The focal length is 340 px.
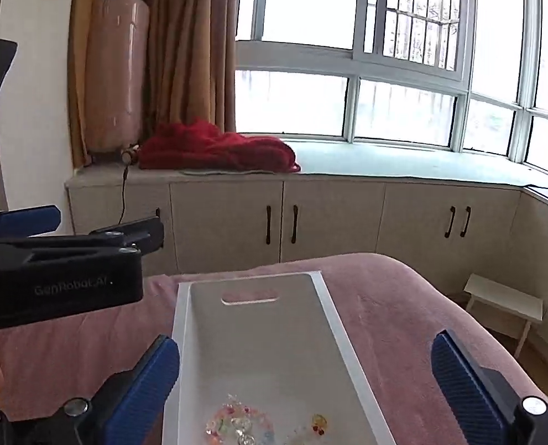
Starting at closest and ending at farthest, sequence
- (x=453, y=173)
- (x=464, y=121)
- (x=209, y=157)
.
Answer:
(x=209, y=157) → (x=453, y=173) → (x=464, y=121)

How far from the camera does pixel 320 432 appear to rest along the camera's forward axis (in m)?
0.317

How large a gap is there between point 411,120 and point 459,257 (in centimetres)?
82.8

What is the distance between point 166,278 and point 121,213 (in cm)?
50.5

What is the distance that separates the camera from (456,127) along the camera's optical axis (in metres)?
1.697

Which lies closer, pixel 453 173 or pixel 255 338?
pixel 255 338

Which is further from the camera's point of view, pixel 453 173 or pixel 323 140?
pixel 323 140

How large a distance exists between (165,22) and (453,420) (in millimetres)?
1459

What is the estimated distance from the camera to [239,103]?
5.093 feet

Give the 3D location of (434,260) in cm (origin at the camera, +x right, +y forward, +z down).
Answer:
(64.0, 124.6, 14.6)

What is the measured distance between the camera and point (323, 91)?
1.583 meters

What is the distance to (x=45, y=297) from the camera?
0.308 ft

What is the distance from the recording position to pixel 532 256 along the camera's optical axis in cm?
111.6

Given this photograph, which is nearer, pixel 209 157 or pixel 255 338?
pixel 255 338

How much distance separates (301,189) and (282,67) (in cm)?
74.7

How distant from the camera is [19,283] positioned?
0.087 m

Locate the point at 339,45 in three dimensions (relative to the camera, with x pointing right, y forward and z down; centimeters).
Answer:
(30.1, 149.0, -87.8)

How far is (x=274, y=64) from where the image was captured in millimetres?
1465

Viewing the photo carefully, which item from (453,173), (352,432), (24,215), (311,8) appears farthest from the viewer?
(311,8)

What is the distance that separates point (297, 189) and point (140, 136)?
2.154 ft

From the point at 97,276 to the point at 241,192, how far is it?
94.3 centimetres

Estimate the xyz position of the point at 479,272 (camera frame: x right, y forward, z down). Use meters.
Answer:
(0.911, 1.308, 0.215)

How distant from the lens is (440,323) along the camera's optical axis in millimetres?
436
